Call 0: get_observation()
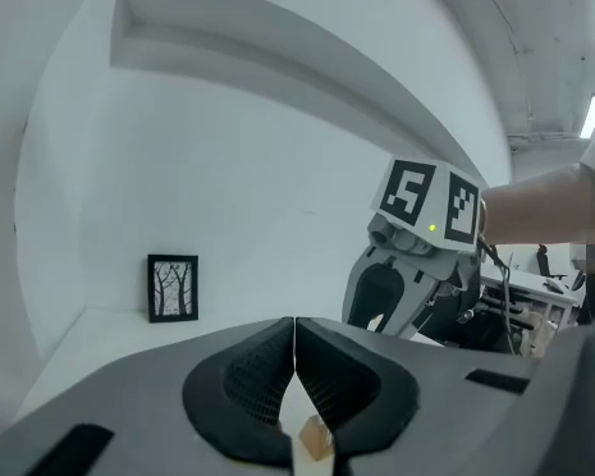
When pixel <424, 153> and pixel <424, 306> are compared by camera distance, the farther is pixel <424, 153>.
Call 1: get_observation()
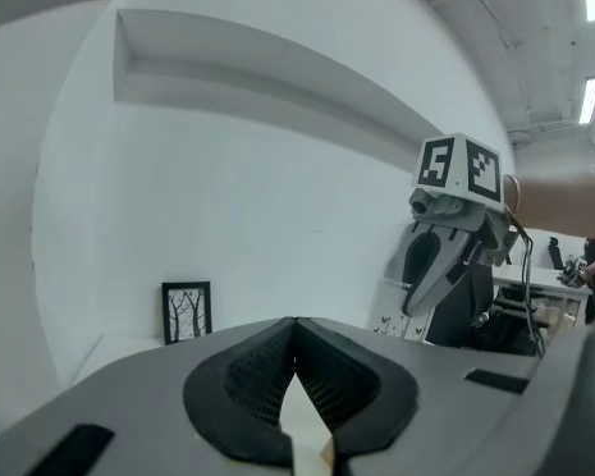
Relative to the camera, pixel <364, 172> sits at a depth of 653 millimetres.
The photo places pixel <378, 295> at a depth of 190 millimetres.
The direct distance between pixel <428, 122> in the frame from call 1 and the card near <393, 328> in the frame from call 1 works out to 785 millimetres.
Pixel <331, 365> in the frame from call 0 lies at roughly 77 millimetres from the camera.
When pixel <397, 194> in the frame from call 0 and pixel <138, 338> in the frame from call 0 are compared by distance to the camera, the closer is pixel <397, 194> in the frame from call 0.
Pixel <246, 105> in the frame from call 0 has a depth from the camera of 415 millimetres.
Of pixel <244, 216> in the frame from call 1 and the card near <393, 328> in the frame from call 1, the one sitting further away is pixel <244, 216> in the frame from call 1.
